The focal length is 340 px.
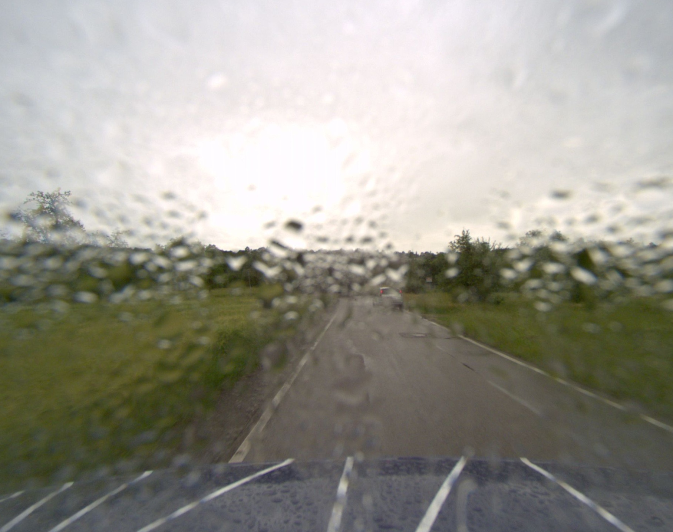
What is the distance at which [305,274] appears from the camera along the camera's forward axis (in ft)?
168

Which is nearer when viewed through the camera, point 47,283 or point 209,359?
point 209,359

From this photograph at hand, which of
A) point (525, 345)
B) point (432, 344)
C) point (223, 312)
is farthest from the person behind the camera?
point (223, 312)

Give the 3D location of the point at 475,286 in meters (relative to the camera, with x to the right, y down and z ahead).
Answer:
(9.44, 1.40, 22.14)

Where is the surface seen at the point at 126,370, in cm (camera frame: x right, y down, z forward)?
(-309, 155, 506)

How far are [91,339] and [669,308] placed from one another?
31251 millimetres

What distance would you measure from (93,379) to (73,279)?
36028mm

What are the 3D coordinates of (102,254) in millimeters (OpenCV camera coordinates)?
(-22281, -994, 33602)

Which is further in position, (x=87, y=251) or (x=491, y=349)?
(x=87, y=251)

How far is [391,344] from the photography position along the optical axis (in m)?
10.0

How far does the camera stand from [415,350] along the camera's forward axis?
910 centimetres

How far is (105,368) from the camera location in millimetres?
5108

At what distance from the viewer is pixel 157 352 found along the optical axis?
603 cm

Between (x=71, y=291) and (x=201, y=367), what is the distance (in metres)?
40.9

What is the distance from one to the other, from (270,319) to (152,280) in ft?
213

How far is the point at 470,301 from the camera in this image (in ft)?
79.6

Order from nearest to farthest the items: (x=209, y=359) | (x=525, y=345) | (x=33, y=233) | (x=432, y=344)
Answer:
1. (x=209, y=359)
2. (x=525, y=345)
3. (x=432, y=344)
4. (x=33, y=233)

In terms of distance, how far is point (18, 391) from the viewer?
4098 mm

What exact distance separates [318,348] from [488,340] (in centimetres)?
511

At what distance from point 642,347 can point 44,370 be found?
11.2 meters

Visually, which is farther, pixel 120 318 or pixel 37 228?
pixel 37 228

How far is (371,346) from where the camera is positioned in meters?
9.62

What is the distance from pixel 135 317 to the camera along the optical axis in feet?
51.0
